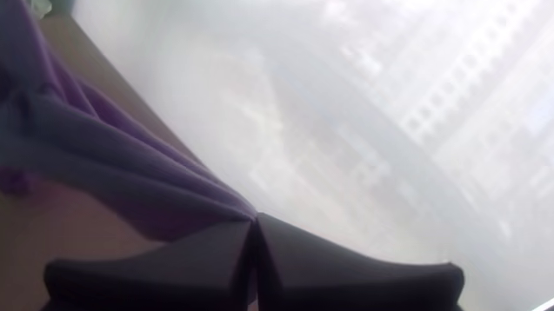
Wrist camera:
[request] distance camera pixel (71, 48)
No need to be exact. Write numbers in words.
[reply] fifty-seven centimetres
[request] Is pixel (144, 25) or pixel (311, 67) the nearer one?
[reply] pixel (311, 67)
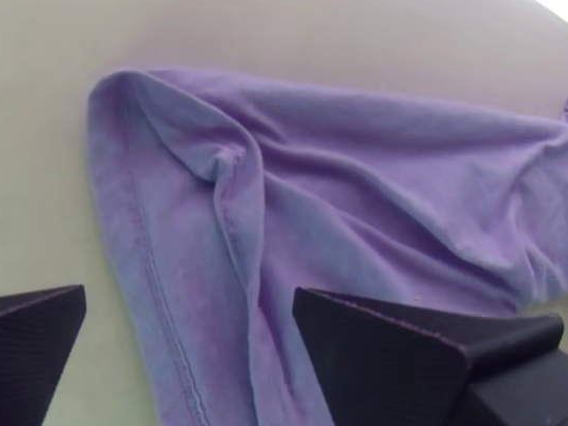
[request] distance camera the shirt near (403, 176)
No need to be exact. Write numbers in words.
[reply] nineteen centimetres
